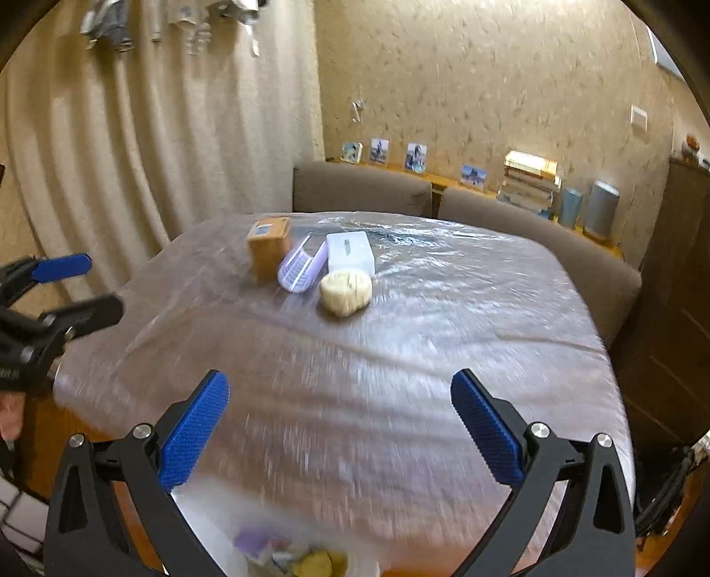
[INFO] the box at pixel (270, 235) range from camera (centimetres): 29.9
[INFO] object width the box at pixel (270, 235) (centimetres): 4.9
